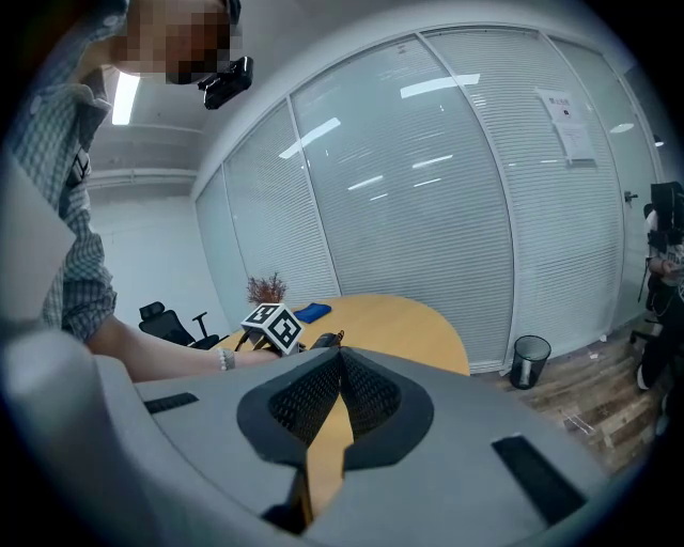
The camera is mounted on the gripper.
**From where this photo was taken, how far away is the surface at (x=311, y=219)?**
The camera sees the surface at (x=311, y=219) at a depth of 104.8 centimeters.

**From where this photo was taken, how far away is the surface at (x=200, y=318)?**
The camera sees the surface at (x=200, y=318) at a depth of 139.0 centimeters.

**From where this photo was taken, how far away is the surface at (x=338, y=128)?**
The camera sees the surface at (x=338, y=128) at a depth of 80.8 centimeters.

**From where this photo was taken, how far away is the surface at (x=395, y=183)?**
The camera sees the surface at (x=395, y=183) at a depth of 77.4 centimeters.

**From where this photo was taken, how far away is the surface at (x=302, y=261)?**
The camera sees the surface at (x=302, y=261) at a depth of 116.6 centimeters.

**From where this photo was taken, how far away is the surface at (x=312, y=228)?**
The camera sees the surface at (x=312, y=228) at a depth of 106.0 centimeters.

